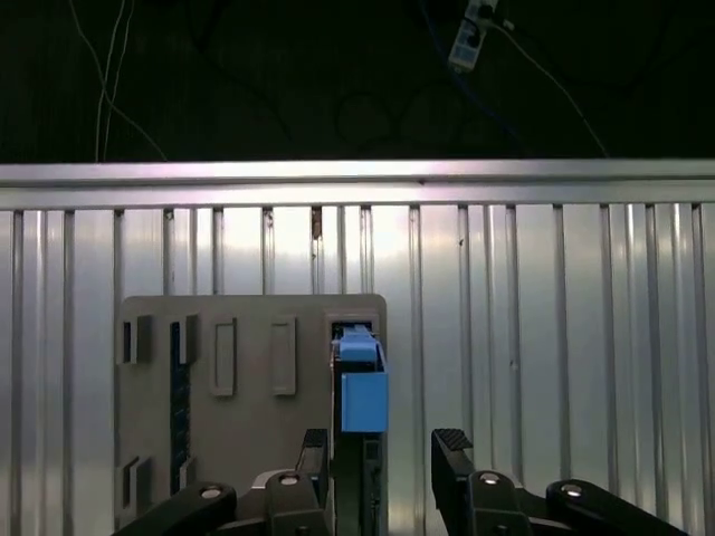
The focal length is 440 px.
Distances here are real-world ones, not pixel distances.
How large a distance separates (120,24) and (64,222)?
1.15 meters

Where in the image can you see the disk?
(360, 384)

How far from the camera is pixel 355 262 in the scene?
35.8 centimetres

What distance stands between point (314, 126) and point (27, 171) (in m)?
0.92

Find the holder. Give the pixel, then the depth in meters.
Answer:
[247,448], 0.340 meters

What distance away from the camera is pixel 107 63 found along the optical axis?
3.937 ft

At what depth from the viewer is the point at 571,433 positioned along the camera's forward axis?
356 mm

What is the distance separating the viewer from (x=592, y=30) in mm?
1227

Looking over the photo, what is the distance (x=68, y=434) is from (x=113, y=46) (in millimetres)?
1222

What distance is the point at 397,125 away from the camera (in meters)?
1.21

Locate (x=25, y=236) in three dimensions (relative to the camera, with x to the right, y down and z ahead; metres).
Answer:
(-0.265, -0.031, 0.351)

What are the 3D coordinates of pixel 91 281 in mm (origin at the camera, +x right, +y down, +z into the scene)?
(-212, 6, 351)

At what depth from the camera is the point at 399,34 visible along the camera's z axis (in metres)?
1.21

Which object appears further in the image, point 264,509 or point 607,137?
point 607,137

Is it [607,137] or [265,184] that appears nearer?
[265,184]

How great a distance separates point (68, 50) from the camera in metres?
1.20

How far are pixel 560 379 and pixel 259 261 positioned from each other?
0.26m

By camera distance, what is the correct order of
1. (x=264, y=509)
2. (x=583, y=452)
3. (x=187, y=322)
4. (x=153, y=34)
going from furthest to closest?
(x=153, y=34) → (x=583, y=452) → (x=187, y=322) → (x=264, y=509)

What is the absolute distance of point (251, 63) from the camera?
47.40 inches
